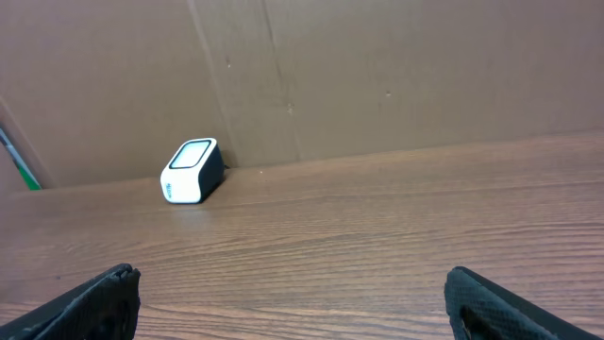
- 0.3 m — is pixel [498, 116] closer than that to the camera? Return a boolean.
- false
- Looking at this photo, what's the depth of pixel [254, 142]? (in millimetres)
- approximately 672 mm
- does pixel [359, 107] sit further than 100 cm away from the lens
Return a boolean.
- false
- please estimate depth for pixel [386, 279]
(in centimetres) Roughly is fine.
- approximately 33 cm
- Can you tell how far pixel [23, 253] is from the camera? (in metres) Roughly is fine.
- approximately 0.55 m
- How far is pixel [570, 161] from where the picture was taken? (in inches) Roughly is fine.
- approximately 18 in
